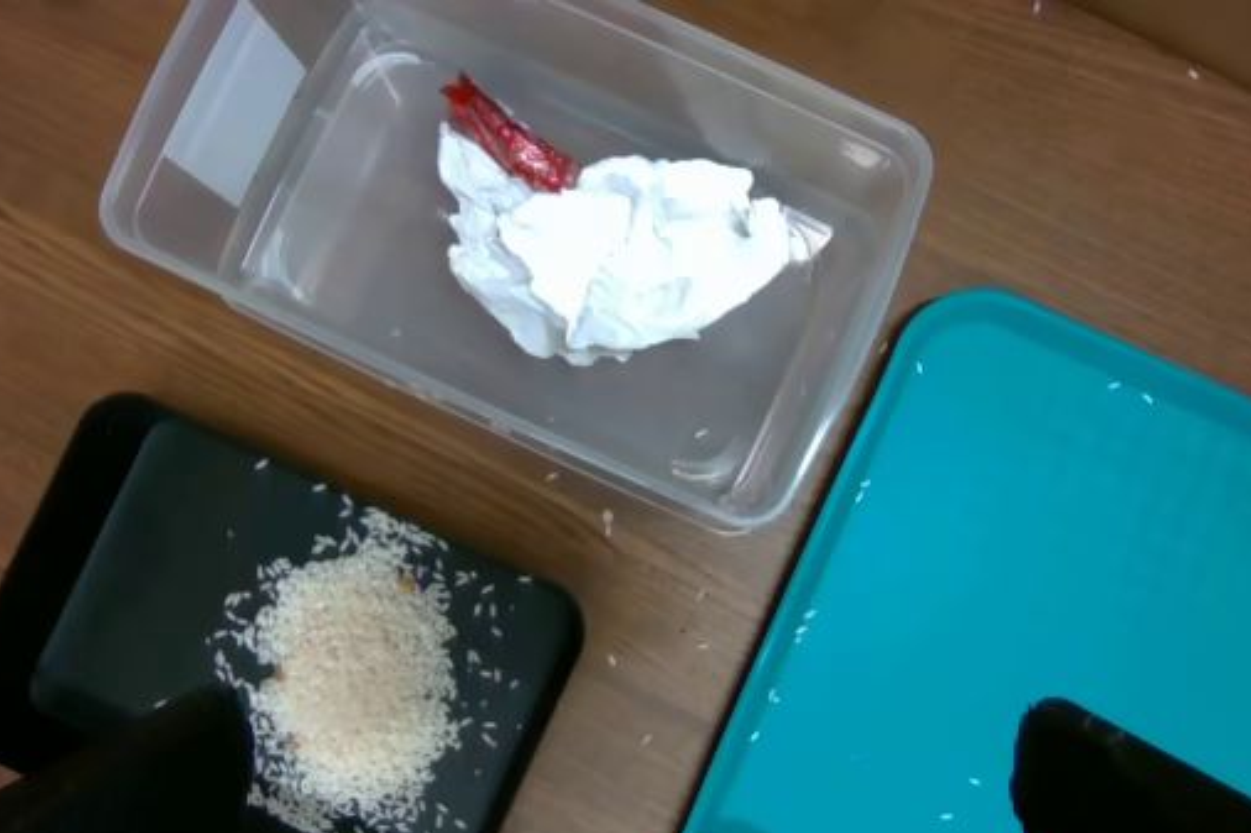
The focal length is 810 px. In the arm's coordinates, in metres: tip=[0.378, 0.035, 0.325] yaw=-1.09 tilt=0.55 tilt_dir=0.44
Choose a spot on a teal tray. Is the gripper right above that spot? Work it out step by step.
Teal tray: pixel (1128, 569)
Going straight down, the gripper lands at: (614, 566)
Gap right in the picture ~ 0.271 m
Gap up in the picture ~ 0.002 m
Picture right, in the arm's axes = (cos(yaw), sin(yaw)) = (cos(-1.09), sin(-1.09)) = (0.462, -0.887)
Picture up, in the arm's axes = (-sin(yaw), cos(yaw)) = (0.887, 0.462)
Move = gap right * picture right + gap up * picture up = 0.271 * (0.462, -0.887) + 0.002 * (0.887, 0.462) = (0.127, -0.239) m
Target = tip + move = (0.378, 0.035) + (0.127, -0.239) = (0.505, -0.204) m
Distance to move = sqrt(0.127**2 + (-0.239)**2) = 0.271 m
Lined up (within 0.02 m)? 0.271 >= 0.02, so no
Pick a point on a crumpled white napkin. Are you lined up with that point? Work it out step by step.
Crumpled white napkin: pixel (619, 248)
Going straight down, the gripper lands at: (614, 566)
Gap right in the picture ~ -0.001 m
Gap up in the picture ~ 0.156 m
Picture right, in the arm's axes = (cos(yaw), sin(yaw)) = (cos(-1.09), sin(-1.09)) = (0.462, -0.887)
Picture up, in the arm's axes = (-sin(yaw), cos(yaw)) = (0.887, 0.462)
Move = gap right * picture right + gap up * picture up = -0.001 * (0.462, -0.887) + 0.156 * (0.887, 0.462) = (0.138, 0.073) m
Target = tip + move = (0.378, 0.035) + (0.138, 0.073) = (0.516, 0.108) m
Distance to move = sqrt(0.138**2 + 0.073**2) = 0.156 m
Lined up (within 0.02 m)? 0.156 >= 0.02, so no
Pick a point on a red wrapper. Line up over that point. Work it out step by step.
Red wrapper: pixel (505, 129)
Going straight down, the gripper lands at: (614, 566)
Gap right in the picture ~ -0.058 m
Gap up in the picture ~ 0.215 m
Picture right, in the arm's axes = (cos(yaw), sin(yaw)) = (cos(-1.09), sin(-1.09)) = (0.462, -0.887)
Picture up, in the arm's axes = (-sin(yaw), cos(yaw)) = (0.887, 0.462)
Move = gap right * picture right + gap up * picture up = -0.058 * (0.462, -0.887) + 0.215 * (0.887, 0.462) = (0.164, 0.151) m
Target = tip + move = (0.378, 0.035) + (0.164, 0.151) = (0.542, 0.186) m
Distance to move = sqrt(0.164**2 + 0.151**2) = 0.223 m
Lined up to begin with (within 0.02 m)? 0.223 >= 0.02, so no
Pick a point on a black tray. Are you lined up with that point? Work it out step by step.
Black tray: pixel (28, 631)
Going straight down, the gripper lands at: (614, 566)
Gap right in the picture ~ -0.300 m
Gap up in the picture ~ -0.036 m
Picture right, in the arm's axes = (cos(yaw), sin(yaw)) = (cos(-1.09), sin(-1.09)) = (0.462, -0.887)
Picture up, in the arm's axes = (-sin(yaw), cos(yaw)) = (0.887, 0.462)
Move = gap right * picture right + gap up * picture up = -0.300 * (0.462, -0.887) + (-0.036) * (0.887, 0.462) = (-0.171, 0.249) m
Target = tip + move = (0.378, 0.035) + (-0.171, 0.249) = (0.207, 0.284) m
Distance to move = sqrt((-0.171)**2 + 0.249**2) = 0.302 m
Lined up (within 0.02 m)? 0.302 >= 0.02, so no
